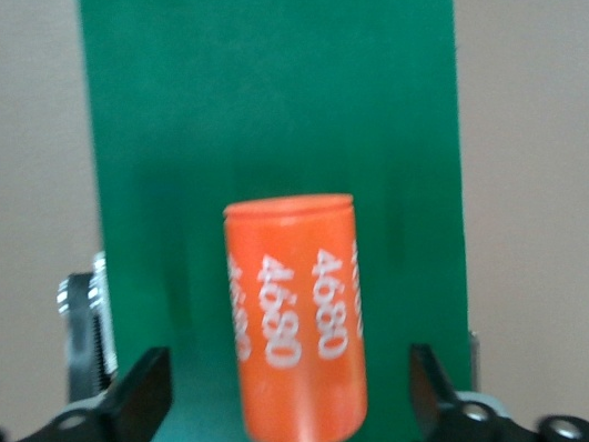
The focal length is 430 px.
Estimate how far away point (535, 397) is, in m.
0.28
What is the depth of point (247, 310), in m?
0.14
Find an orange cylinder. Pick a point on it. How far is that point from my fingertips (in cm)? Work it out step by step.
Where the fingertips would meet: at (292, 357), depth ≈ 16.4 cm
Orange cylinder: at (292, 253), depth ≈ 13.2 cm
Ahead = object depth − fingertip depth = 13.2 − 16.4 = -3.2 cm
Right of the fingertips ≈ 0.2 cm
Down from the fingertips ≈ -4.4 cm
Straight-line distance = √(ahead² + right² + down²) = √((-3.2)² + 0.2² + (-4.4)²) = 5.4 cm
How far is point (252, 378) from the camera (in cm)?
13.9
